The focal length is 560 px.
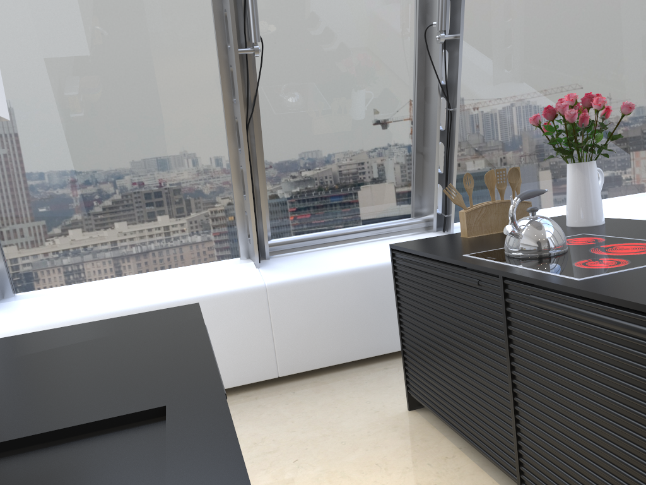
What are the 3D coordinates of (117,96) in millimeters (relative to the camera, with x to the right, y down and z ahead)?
(-1177, -831, 3198)

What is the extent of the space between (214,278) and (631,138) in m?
3.39

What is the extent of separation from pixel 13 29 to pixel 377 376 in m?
2.77

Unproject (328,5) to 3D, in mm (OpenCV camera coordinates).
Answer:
(32, -1420, 3353)

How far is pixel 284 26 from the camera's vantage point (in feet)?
10.9

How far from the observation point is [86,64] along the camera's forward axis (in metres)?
3.09

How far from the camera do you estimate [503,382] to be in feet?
6.31

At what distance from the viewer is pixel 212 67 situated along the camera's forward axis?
3.29 metres

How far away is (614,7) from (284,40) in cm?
238

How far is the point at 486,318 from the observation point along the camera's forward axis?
6.44 ft

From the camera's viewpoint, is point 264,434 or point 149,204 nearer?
point 264,434

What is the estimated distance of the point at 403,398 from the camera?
9.82ft

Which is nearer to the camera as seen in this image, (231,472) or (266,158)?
(231,472)

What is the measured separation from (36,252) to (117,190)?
2.02 ft

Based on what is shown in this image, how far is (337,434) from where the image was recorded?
2674 mm

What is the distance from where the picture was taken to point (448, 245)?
2453mm

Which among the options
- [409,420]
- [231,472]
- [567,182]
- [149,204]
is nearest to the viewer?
[231,472]

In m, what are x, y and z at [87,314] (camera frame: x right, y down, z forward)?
(-1.30, 0.39, 3.08)

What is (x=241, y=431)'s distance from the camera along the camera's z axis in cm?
285

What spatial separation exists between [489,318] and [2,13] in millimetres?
2833

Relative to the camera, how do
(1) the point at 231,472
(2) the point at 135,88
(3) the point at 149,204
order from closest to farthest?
(1) the point at 231,472
(2) the point at 135,88
(3) the point at 149,204

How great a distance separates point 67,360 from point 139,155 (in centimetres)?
215

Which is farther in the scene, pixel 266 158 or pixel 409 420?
pixel 266 158
